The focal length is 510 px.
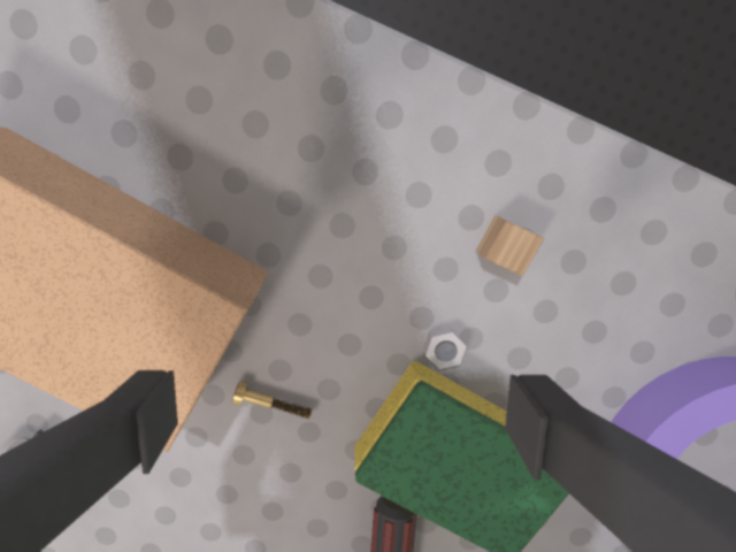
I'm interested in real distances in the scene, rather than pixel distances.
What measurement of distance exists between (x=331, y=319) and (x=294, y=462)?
79 mm

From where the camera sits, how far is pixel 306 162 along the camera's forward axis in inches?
8.52

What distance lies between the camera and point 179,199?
21.8 centimetres

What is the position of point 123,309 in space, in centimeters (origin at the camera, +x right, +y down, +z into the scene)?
(-8.6, 1.2, 17.4)

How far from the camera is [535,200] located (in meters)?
0.225

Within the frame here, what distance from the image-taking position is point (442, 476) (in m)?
0.227

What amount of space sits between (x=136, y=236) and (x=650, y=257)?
8.47 inches

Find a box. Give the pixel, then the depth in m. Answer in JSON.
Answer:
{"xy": [46, 268], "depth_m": 0.169}

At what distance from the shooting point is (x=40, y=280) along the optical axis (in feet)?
0.557

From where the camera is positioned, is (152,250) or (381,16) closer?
(152,250)

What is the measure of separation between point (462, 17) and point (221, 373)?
81.6 cm

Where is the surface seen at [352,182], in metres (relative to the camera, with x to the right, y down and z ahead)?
(-0.007, -0.040, 0.219)

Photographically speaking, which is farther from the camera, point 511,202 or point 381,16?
point 381,16

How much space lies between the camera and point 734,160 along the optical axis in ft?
3.095

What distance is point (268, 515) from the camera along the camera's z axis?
261 millimetres

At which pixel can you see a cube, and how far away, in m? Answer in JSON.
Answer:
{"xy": [508, 245], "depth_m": 0.212}

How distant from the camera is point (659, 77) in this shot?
90.2cm

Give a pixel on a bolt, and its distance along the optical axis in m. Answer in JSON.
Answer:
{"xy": [268, 401], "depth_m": 0.235}

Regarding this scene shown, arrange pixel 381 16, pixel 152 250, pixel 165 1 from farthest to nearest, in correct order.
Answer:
pixel 381 16 → pixel 165 1 → pixel 152 250

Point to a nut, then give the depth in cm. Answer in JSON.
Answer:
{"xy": [449, 357], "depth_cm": 23.7}

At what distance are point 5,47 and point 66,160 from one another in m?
0.049

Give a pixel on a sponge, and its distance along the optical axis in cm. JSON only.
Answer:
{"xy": [453, 464], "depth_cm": 22.6}
